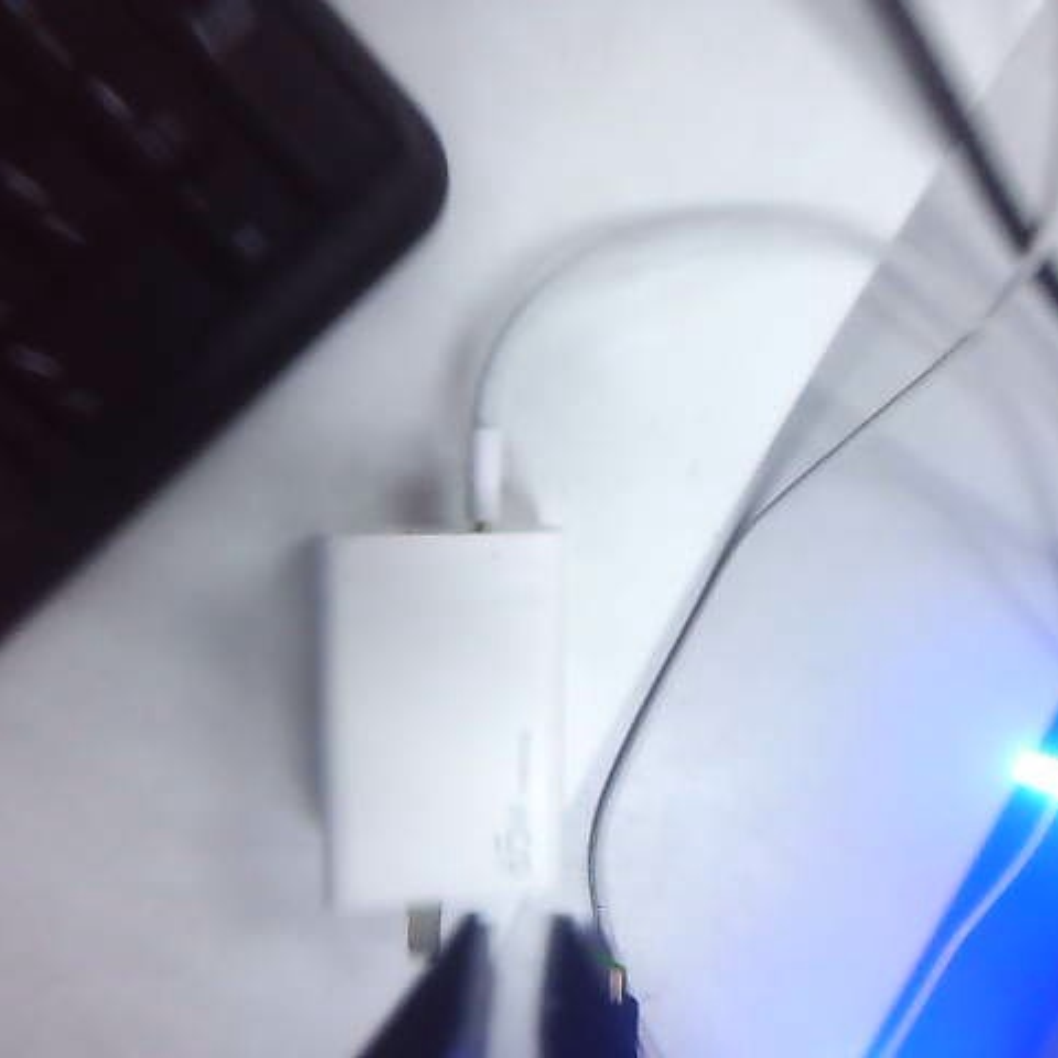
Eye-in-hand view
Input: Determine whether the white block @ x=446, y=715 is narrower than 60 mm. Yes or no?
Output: Yes
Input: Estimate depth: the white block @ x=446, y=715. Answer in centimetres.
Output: 17.8 cm
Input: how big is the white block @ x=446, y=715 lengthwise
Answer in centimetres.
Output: 6.8 cm
